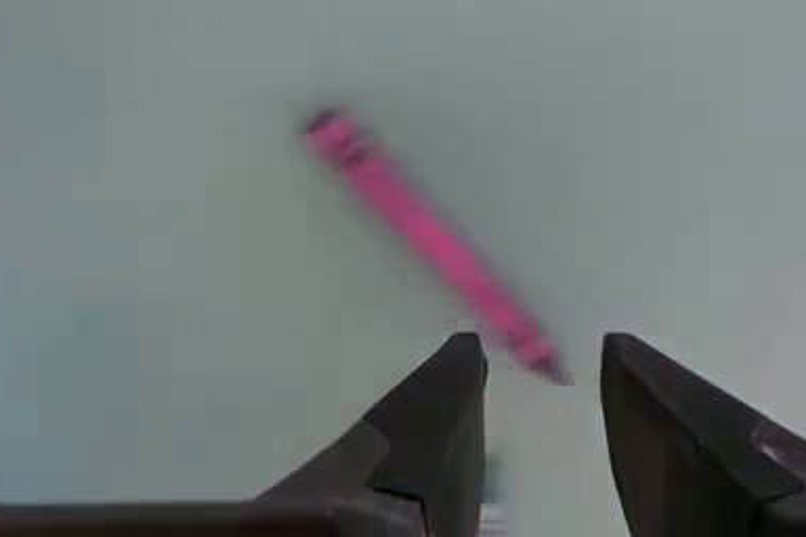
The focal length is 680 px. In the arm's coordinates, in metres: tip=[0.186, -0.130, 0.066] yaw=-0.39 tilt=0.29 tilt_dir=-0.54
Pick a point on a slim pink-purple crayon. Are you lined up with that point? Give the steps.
Slim pink-purple crayon: at (435, 248)
Where the gripper would land: (456, 244)
Error right in the image ≈ -0.005 m
Error up in the image ≈ 0.000 m
Image right, in the arm's axes = (cos(yaw), sin(yaw)) = (cos(-0.39), sin(-0.39)) = (0.925, -0.380)
Image up, in the arm's axes = (-sin(yaw), cos(yaw)) = (0.380, 0.925)
Move = error right · image right + error up · image up = -0.005 · (0.925, -0.380) + 0.000 · (0.380, 0.925) = (-0.005, 0.002) m
New position = tip + move = (0.186, -0.130) + (-0.005, 0.002) = (0.181, -0.128) m
Length of the move = √((-0.005)² + 0.002²) = 0.005 m
Lined up (within 0.02 m)? 0.005 < 0.02, so yes
